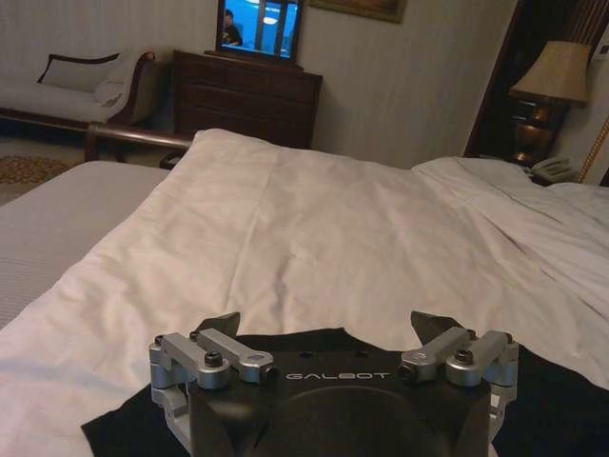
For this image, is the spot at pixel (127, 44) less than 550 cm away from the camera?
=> yep
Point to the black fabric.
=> (562, 408)
